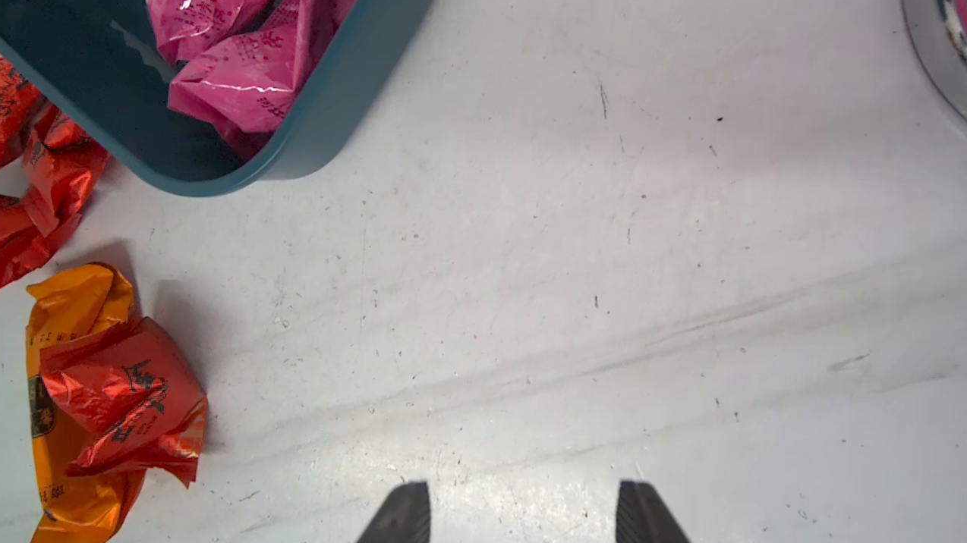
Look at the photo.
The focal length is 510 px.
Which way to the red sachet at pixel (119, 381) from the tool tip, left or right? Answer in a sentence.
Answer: With the gripper as reference, the red sachet at pixel (119, 381) sits to the left.
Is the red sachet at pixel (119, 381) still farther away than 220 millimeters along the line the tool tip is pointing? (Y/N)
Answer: N
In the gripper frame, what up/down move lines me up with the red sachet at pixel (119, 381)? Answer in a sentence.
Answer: In the end effector's frame, the vertical correction needed to align with the red sachet at pixel (119, 381) is 73 millimeters down.
